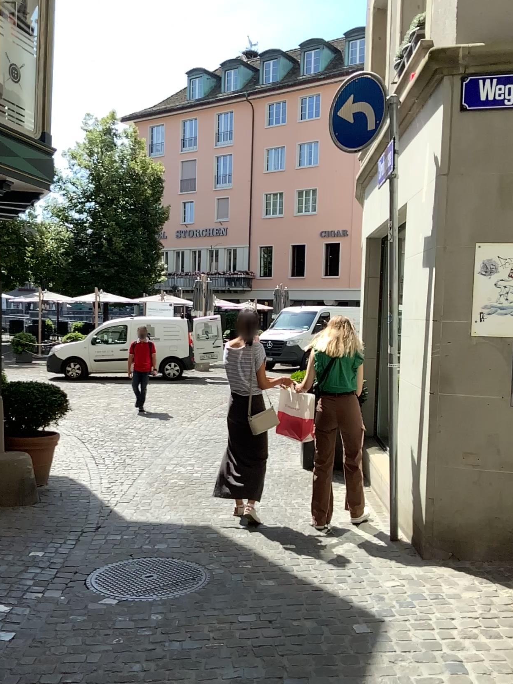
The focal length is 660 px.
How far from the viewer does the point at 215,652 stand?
114 inches

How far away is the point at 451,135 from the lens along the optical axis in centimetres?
410

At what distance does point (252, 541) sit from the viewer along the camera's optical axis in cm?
460

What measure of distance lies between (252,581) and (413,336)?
6.06 feet

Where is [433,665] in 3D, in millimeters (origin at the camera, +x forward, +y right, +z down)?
(2752, 739, 1354)

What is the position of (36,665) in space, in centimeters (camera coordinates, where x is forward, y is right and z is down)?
(278, -94, 138)

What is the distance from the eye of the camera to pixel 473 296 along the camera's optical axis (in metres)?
4.13

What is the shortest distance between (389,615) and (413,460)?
1.30 m

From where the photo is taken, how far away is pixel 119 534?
470cm

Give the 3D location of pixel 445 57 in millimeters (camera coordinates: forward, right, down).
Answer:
(4176, 1181, -1782)

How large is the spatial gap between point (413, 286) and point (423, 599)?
1.93 m

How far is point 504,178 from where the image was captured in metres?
4.04

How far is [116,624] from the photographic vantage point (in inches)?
126

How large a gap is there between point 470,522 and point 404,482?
514 millimetres

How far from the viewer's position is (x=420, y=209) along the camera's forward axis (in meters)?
4.29

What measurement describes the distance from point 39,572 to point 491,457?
2.85m

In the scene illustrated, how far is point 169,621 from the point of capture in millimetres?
3229
